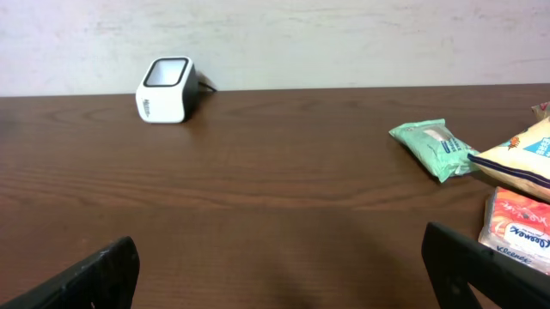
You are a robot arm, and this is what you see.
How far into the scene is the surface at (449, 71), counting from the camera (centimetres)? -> The depth is 54.9cm.
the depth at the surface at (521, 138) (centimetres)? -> 29.7cm.
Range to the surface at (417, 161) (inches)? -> Somewhere near 15.0in.
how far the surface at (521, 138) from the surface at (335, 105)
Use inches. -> That's roughly 10.9in.
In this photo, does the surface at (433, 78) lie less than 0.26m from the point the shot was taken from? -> no
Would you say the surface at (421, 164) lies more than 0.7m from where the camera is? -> no
